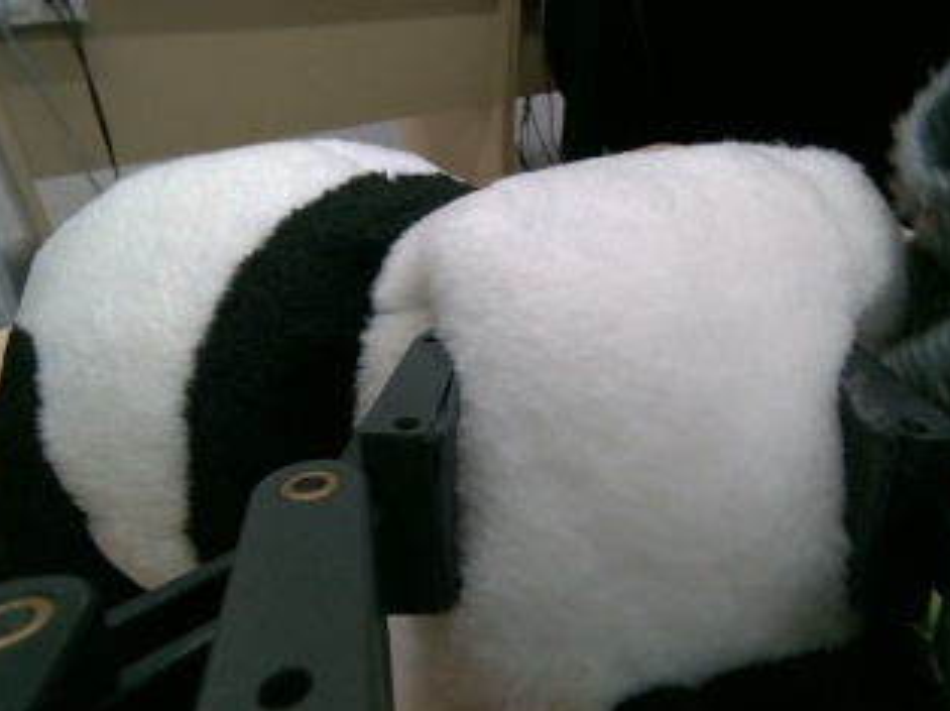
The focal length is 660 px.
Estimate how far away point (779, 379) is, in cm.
8.0
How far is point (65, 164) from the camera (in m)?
1.266
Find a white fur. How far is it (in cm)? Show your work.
Pixel: (645, 288)
Edge pixels: (609, 157), (675, 682)
Size in pixels = sqrt((675 - 609)^2 + (682 - 157)^2) = 529 px
Real size ≈ 6.8 cm
Depth = focal length * real size / size in pixels = 660 * 6.8 / 529 = 8.5 cm
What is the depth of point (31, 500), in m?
0.105
